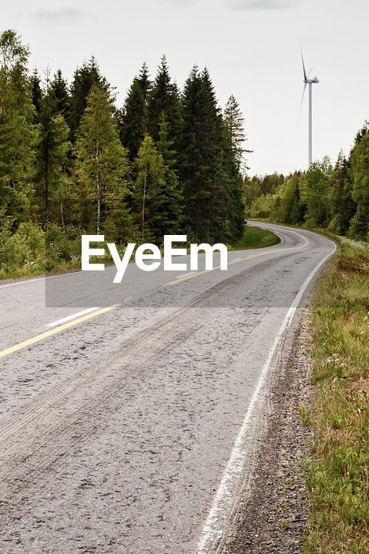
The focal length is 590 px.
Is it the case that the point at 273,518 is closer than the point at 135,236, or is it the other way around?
the point at 273,518

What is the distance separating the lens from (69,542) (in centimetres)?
350

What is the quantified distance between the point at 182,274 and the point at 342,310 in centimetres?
673

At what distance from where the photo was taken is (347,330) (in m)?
9.51

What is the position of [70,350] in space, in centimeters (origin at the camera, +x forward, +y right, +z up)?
(780, -151, -96)

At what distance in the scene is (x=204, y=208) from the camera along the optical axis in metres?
49.8

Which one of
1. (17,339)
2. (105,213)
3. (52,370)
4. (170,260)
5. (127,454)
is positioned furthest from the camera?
(105,213)

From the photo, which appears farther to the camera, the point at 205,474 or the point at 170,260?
the point at 170,260

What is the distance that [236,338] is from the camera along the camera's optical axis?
9.26 meters

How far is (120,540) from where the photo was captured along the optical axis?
3.56 metres

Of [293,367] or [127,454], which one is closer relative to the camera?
[127,454]

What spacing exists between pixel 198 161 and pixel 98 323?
40.6 metres

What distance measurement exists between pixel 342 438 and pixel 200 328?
4.68 m

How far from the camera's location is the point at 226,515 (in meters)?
3.96

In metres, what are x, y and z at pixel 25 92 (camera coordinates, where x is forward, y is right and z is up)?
(35.71, -9.87, 11.41)

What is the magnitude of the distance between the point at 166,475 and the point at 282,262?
2076cm

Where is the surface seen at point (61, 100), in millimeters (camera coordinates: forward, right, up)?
(52023, -11065, 15853)

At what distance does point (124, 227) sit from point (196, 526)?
37822 millimetres

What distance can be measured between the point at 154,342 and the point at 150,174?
3748cm

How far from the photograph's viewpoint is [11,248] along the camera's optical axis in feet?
62.0

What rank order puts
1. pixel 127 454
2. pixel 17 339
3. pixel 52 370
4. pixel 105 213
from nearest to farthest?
pixel 127 454
pixel 52 370
pixel 17 339
pixel 105 213

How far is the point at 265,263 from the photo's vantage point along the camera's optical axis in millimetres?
23822

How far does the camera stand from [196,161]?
1922 inches
